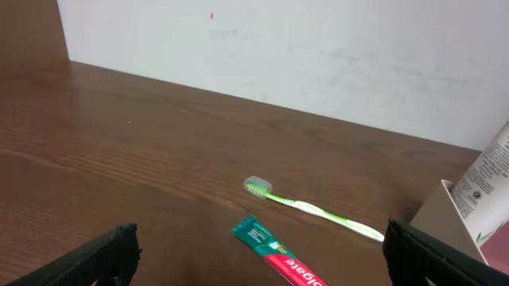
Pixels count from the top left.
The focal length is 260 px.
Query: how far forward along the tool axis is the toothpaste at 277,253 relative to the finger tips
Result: Looks like 117 mm.
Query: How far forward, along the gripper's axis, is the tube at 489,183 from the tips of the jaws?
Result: Around 126 mm forward.
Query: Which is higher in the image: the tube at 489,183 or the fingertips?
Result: The tube at 489,183 is higher in the image.
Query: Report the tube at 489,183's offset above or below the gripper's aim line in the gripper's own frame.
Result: The gripper's vertical error to the tube at 489,183, expressed in its own frame, is 65 mm down.
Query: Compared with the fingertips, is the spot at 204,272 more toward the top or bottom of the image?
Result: The spot at 204,272 is nearer the bottom of the image than the fingertips.
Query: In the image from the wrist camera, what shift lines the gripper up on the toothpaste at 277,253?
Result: 23 mm right and 146 mm down should do it.
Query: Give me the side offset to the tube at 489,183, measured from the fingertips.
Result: It comes to 216 mm right.
